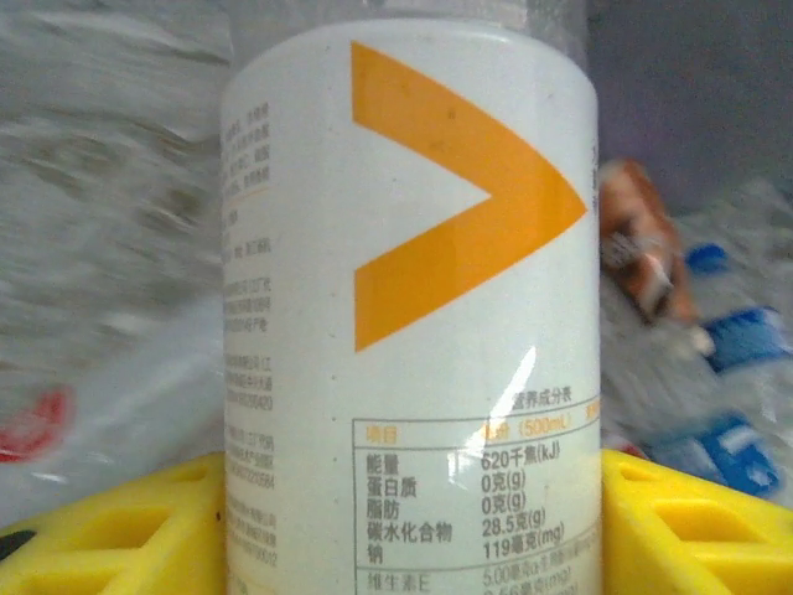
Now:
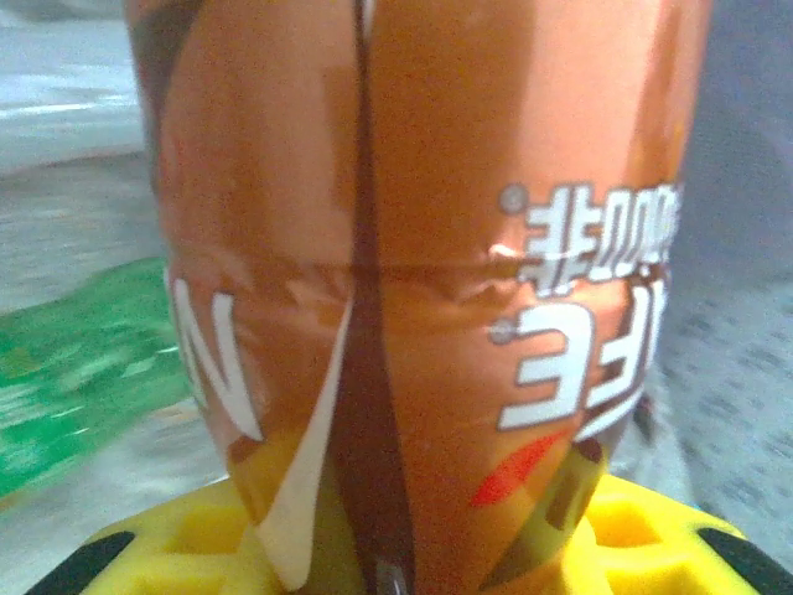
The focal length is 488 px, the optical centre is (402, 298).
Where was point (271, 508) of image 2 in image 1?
moved
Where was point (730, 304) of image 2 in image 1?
out of view
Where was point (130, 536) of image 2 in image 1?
on the gripper
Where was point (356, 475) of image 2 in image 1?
moved
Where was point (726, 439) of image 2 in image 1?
out of view
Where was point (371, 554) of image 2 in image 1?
moved
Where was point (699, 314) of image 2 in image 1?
out of view
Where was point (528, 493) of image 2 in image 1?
moved
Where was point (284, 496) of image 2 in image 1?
moved
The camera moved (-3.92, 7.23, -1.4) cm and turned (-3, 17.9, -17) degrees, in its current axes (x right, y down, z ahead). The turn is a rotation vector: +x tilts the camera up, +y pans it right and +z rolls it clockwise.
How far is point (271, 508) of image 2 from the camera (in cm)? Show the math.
In image 1: it moved, so can't triangulate
Depth by eye ≈ 5.6 cm
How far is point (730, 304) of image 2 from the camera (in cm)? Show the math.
In image 1: out of view, so can't triangulate
Depth by eye ≈ 67.2 cm
